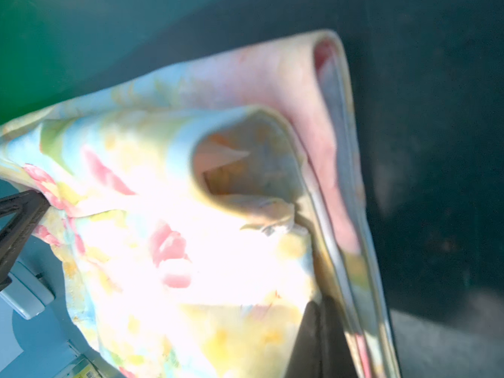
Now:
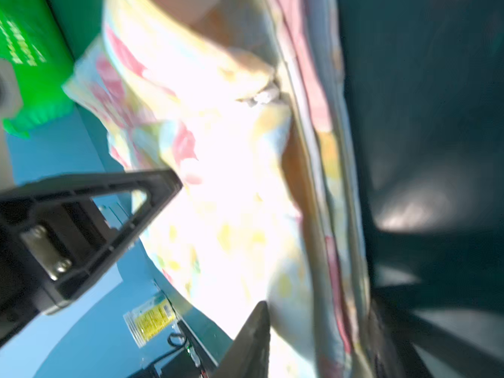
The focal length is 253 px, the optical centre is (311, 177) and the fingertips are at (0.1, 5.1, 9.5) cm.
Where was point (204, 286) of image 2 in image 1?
out of view
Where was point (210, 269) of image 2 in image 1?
[195, 366]
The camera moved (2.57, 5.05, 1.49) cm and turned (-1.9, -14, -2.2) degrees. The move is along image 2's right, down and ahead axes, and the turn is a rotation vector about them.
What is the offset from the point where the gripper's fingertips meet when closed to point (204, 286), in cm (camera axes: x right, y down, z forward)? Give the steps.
Match in image 1: out of view, so can't triangulate
Estimated depth: about 17.9 cm
Right of the camera: about -7.6 cm
Down from the camera: about 7.2 cm
From the fingertips = (right, down, depth) - fingertips = (-7.6, 7.2, 17.9) - (0.1, 5.1, 9.5) = (-7.7, 2.1, 8.4) cm
Between the fingers? no
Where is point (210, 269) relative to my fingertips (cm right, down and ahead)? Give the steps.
Match in image 1: (195, 366)
Lens distortion: small
Without the rotation = (195, 366) rotated by (1.9, 14, 2.2) degrees = (259, 336)
Parallax in y = 336 - 269 = 67 px
Pixels from centre = 336 - 177 = 159 px
Depth = (focal length * move down - pixels from centre * move ahead) / parallax = (253 * 5.05 - 159 * 1.49) / 67 = (1277.65 - 236.91) / 67 = 1040.74 / 67 = 15.5 cm
Right of the camera: about -6.2 cm
Down from the camera: about 5.2 cm
From the fingertips = (right, down, depth) - fingertips = (-6.2, 5.2, 15.5) - (0.1, 5.1, 9.5) = (-6.3, 0.1, 6.0) cm
Between the fingers? no
